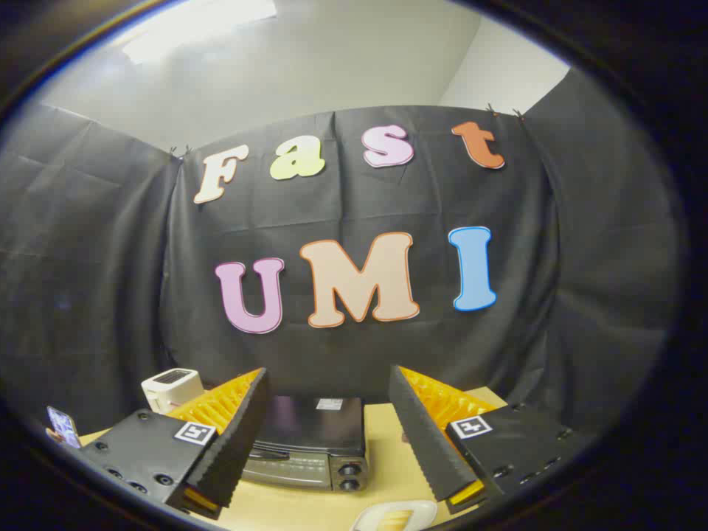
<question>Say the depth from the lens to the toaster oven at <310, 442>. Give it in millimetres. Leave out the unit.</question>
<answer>274</answer>
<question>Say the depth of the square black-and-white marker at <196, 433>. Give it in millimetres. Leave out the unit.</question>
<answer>49</answer>
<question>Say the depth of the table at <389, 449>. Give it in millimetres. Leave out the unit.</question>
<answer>428</answer>
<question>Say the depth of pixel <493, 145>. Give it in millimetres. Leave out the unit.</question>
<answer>751</answer>
